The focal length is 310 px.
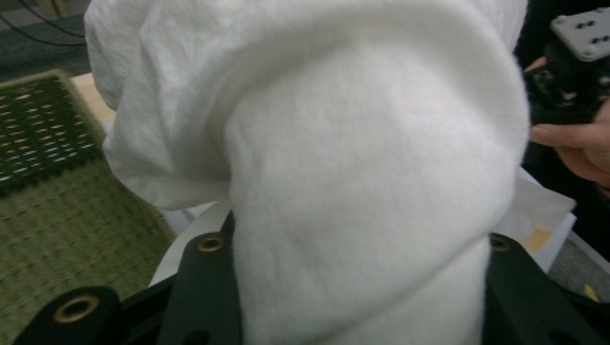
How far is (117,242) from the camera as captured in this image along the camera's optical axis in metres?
0.30

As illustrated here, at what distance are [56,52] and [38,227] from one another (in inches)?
47.98

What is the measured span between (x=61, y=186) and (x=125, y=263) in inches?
4.09

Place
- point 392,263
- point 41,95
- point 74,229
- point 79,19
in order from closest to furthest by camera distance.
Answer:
1. point 392,263
2. point 41,95
3. point 74,229
4. point 79,19

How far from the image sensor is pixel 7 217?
0.28 m

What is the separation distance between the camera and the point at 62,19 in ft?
4.03

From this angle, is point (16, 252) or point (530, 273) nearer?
point (530, 273)

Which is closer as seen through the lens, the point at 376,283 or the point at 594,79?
the point at 376,283

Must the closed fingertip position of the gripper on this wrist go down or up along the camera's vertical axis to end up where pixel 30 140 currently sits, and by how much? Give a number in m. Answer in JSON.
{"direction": "up", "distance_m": 0.036}

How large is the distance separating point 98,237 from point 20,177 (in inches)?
3.60

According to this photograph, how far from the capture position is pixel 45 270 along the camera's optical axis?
0.27 m

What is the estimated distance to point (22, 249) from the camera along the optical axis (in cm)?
27.6

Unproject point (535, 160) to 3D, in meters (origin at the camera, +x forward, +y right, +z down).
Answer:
(0.353, 0.263, -0.014)

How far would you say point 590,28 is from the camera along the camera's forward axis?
0.813ft

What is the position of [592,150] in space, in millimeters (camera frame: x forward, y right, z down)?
(264, 245, -19)

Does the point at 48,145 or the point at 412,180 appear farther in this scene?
the point at 48,145

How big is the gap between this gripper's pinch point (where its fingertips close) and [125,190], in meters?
0.29

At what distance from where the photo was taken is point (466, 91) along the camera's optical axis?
0.06m

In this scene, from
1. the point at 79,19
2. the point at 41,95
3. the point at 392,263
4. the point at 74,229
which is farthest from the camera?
the point at 79,19

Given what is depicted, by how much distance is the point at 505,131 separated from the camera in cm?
6.4

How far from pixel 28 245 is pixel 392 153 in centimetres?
35.2

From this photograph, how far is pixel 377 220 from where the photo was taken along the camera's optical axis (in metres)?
0.06

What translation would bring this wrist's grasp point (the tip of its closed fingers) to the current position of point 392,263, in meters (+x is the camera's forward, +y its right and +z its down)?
(-0.058, 0.006, 0.009)

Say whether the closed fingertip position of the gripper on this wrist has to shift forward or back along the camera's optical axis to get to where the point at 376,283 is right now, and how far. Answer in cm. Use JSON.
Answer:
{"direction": "back", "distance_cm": 5.8}

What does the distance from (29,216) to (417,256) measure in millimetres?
364

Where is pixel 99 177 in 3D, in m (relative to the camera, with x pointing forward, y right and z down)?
(0.324, -0.214, 0.005)
